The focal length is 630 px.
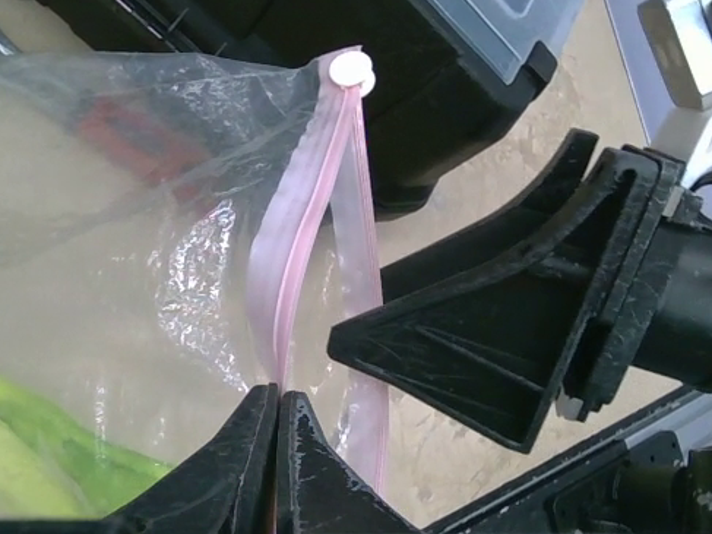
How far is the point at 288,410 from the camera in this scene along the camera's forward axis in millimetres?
122

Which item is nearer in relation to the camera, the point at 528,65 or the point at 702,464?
the point at 528,65

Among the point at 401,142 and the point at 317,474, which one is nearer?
the point at 317,474

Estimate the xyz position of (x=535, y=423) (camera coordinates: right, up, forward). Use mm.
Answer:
(58, -51, 207)

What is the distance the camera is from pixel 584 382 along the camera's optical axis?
0.684 feet

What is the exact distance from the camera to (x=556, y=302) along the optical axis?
0.206 meters

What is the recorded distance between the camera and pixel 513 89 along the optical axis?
309 mm

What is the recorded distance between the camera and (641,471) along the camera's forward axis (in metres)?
0.577

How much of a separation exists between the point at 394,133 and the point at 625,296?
170 millimetres

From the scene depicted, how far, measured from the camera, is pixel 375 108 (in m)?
0.329

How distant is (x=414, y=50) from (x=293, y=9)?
2.41 inches

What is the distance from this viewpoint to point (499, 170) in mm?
606

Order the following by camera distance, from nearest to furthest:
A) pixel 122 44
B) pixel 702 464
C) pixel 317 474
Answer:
pixel 317 474 < pixel 122 44 < pixel 702 464

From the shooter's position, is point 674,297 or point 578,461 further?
point 578,461

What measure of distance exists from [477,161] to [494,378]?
1.335ft

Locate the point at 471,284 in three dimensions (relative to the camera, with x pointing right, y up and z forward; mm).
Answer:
(39, -6, 217)

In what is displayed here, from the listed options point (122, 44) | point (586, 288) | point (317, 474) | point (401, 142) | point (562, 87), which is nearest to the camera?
point (317, 474)

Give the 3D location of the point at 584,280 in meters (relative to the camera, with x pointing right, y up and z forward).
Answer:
(0.069, -0.004, 0.198)

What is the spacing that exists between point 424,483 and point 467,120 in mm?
295

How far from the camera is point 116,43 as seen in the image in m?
0.376

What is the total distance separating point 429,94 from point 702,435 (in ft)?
1.900

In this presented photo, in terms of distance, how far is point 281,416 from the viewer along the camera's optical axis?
119 mm

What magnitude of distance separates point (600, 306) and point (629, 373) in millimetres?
517
